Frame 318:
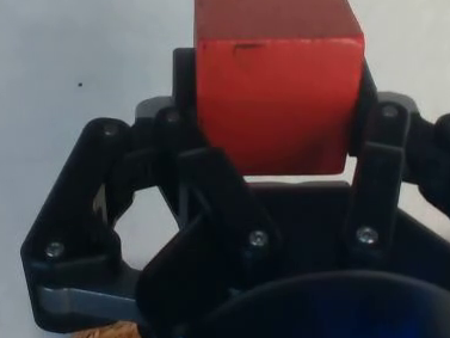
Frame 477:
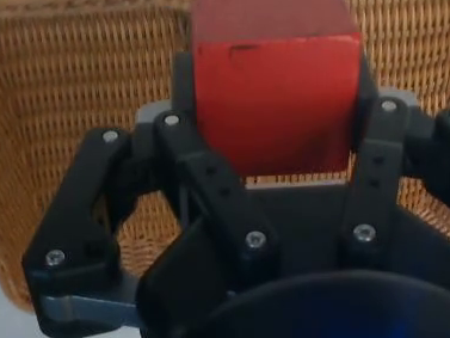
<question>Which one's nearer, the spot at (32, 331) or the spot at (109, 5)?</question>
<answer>the spot at (109, 5)</answer>
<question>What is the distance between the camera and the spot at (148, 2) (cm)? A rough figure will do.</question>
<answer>42 cm</answer>
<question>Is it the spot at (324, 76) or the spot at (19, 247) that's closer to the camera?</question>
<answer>the spot at (324, 76)</answer>
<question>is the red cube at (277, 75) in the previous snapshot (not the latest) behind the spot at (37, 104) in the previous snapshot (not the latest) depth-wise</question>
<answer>nope</answer>
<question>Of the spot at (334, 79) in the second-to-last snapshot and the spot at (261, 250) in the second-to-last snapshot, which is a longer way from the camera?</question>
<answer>the spot at (334, 79) in the second-to-last snapshot</answer>
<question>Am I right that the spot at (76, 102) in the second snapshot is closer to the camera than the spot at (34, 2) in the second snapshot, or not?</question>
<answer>nope</answer>
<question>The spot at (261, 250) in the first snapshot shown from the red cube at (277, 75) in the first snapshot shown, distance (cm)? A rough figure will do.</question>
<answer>6 cm</answer>
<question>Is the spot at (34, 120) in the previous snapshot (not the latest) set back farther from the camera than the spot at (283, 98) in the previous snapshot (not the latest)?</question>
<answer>yep</answer>
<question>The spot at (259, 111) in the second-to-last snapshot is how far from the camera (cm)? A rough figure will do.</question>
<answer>19 cm</answer>
